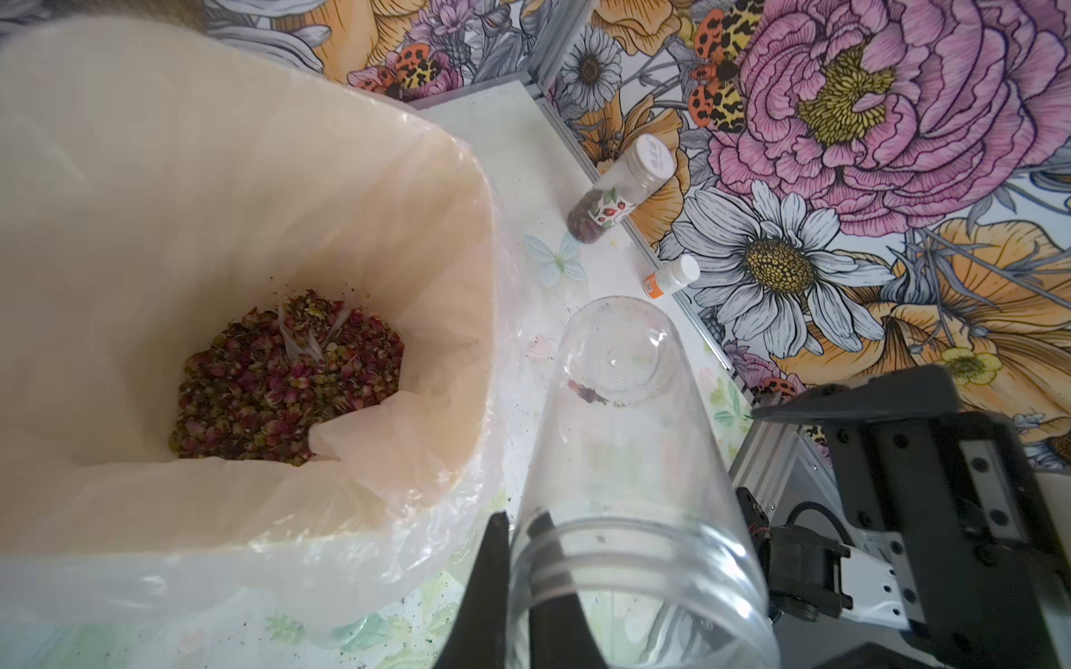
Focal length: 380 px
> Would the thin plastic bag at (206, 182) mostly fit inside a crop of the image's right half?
No.
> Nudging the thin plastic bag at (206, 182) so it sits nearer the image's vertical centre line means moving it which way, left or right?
Right.
